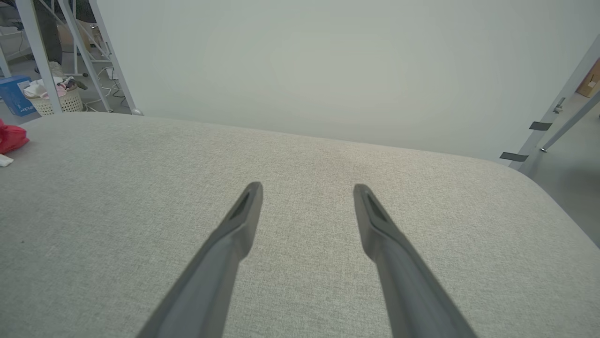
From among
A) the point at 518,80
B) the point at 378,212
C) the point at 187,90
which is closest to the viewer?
the point at 378,212

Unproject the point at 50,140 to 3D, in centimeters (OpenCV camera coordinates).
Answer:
(-44.9, -5.2, 39.5)

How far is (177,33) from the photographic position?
59.3 centimetres

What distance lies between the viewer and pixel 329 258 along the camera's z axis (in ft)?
0.780

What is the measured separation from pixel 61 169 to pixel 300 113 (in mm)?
506

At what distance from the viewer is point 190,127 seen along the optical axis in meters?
0.463

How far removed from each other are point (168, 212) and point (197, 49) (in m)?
0.513

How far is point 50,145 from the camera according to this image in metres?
0.380

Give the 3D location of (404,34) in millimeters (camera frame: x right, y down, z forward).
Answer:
(224, -286, 483)

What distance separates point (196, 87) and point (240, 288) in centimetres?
63.5

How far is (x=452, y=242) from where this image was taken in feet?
0.860

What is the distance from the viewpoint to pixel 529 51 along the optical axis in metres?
0.447

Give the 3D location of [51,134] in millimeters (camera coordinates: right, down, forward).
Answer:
(-466, -65, 413)

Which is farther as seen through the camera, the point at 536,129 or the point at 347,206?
the point at 536,129

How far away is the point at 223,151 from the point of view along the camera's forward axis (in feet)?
1.253

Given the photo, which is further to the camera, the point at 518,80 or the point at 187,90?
the point at 187,90

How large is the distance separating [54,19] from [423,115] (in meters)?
2.689

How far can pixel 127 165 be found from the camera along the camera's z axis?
339 millimetres

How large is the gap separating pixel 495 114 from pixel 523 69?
0.107 m

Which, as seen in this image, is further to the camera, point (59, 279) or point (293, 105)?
point (293, 105)

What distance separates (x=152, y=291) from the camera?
20.5 centimetres

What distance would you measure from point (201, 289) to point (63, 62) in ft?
8.739

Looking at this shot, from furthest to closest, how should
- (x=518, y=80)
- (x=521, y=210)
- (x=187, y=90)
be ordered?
(x=187, y=90) > (x=518, y=80) > (x=521, y=210)
